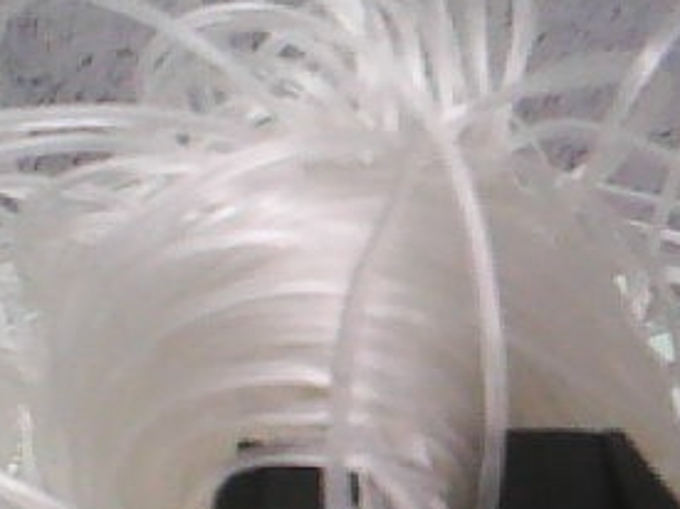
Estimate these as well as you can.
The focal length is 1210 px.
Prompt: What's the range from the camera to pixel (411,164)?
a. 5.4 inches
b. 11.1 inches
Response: a

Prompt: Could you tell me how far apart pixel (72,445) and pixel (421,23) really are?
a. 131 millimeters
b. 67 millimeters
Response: b

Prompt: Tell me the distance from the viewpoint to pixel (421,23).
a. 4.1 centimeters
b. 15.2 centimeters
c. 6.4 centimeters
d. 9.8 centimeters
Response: b

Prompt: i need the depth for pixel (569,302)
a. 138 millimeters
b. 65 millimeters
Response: a

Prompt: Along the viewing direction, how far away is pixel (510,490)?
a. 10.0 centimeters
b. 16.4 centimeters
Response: a

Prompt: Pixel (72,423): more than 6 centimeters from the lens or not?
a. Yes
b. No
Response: a

